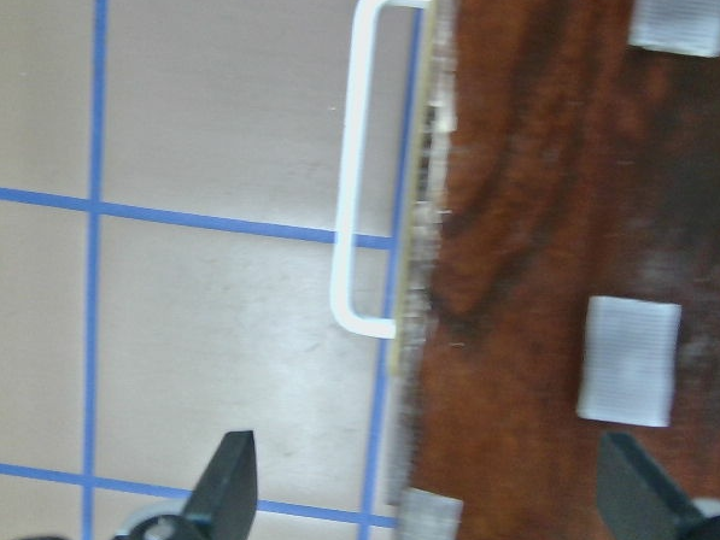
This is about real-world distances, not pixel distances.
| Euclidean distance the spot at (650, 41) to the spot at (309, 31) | 27 centimeters. |
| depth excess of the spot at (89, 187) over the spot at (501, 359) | 22 centimeters. |
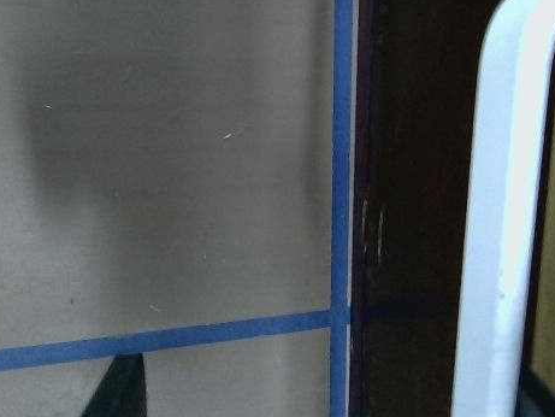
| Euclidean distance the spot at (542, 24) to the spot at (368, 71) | 14 centimeters. |
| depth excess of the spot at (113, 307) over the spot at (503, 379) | 14 centimeters. |
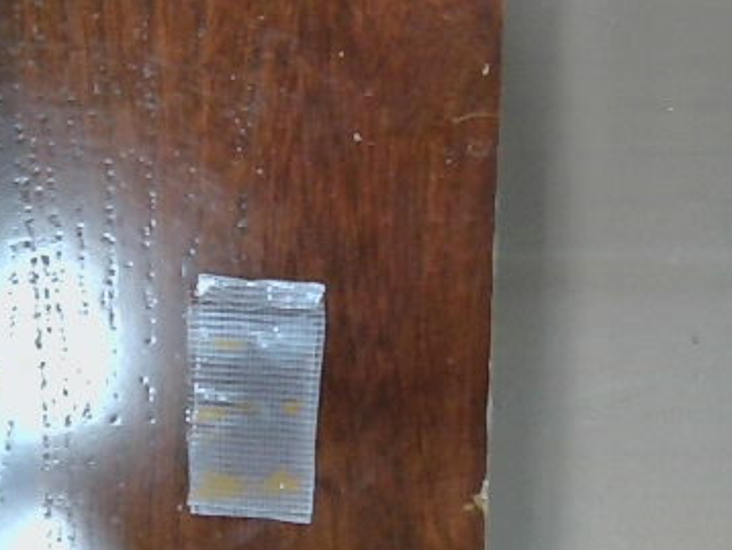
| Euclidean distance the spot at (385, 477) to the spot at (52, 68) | 13 centimeters. |
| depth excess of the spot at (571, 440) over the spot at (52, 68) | 22 centimeters. |
